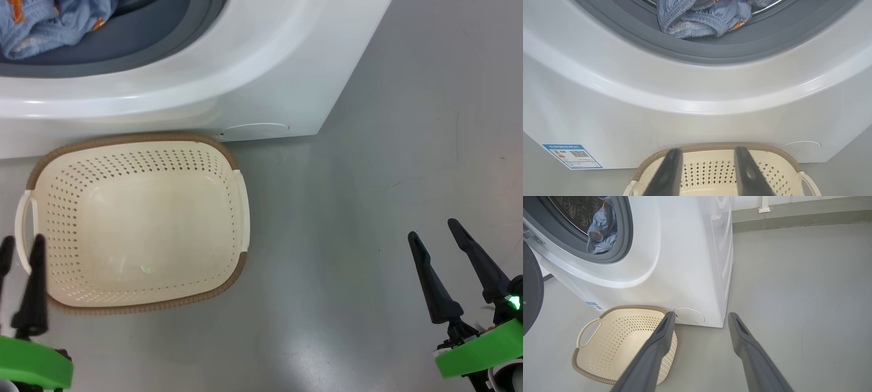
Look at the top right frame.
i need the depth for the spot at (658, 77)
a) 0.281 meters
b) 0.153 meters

a

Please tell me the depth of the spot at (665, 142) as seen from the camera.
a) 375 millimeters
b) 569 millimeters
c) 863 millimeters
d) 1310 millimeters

a

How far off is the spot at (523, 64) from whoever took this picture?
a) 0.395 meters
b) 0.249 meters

b

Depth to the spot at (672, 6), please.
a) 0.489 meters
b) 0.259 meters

b

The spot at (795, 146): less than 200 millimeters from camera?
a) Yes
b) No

b

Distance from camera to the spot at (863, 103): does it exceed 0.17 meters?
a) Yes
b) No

a

